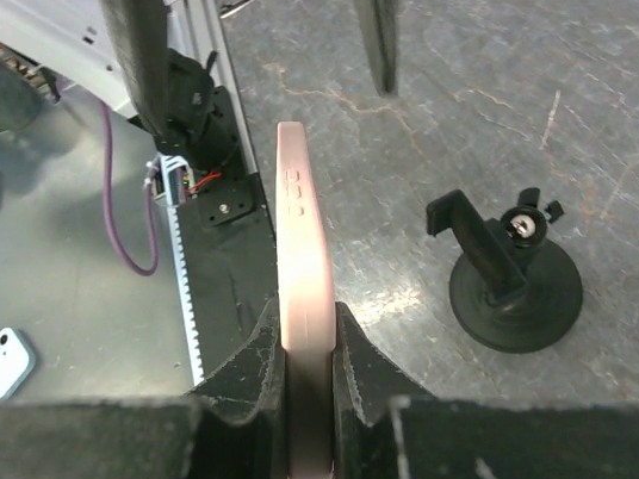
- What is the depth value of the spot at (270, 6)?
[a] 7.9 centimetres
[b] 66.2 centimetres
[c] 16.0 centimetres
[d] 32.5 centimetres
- b
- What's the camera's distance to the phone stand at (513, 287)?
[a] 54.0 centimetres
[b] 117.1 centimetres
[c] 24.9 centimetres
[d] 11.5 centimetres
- c
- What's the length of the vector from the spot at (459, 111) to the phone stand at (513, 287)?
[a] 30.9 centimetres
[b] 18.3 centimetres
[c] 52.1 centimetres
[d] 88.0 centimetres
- a
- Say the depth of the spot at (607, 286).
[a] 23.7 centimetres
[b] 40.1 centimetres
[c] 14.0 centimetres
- b
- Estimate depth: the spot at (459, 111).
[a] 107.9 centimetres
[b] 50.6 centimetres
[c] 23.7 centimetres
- b
